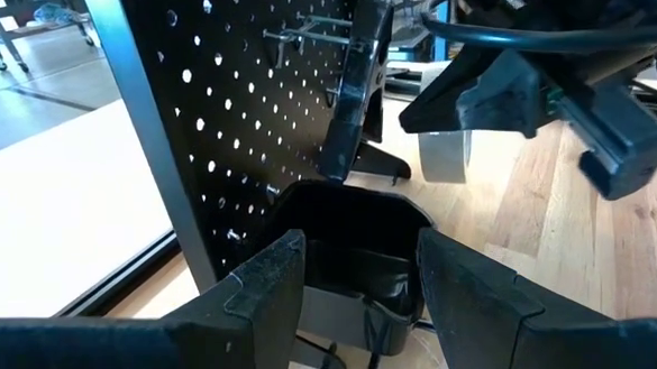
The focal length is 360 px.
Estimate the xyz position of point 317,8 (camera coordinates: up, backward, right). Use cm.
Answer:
(14.0, -28.7, -0.9)

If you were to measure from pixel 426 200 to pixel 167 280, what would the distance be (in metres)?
0.282

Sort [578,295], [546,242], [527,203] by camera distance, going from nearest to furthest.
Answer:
[578,295]
[546,242]
[527,203]

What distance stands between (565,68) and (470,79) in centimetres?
5.1

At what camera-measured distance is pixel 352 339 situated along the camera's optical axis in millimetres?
201

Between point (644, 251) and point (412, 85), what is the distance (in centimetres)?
44.6

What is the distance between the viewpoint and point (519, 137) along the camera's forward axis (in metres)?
0.503

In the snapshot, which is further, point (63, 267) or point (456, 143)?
point (63, 267)

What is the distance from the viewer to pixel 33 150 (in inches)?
24.62

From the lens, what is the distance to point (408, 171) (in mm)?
444

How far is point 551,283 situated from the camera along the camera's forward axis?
0.300 m

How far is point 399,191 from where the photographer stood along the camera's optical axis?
430mm

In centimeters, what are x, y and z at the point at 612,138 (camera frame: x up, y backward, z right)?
(2.0, -15.3, 12.2)

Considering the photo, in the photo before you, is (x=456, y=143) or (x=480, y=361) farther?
(x=456, y=143)

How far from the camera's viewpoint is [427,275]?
9.7 cm

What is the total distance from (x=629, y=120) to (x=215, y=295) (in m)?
0.176

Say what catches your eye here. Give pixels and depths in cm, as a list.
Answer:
- black open bin [354,236]: 28.4 cm

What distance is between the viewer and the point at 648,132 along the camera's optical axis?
144mm
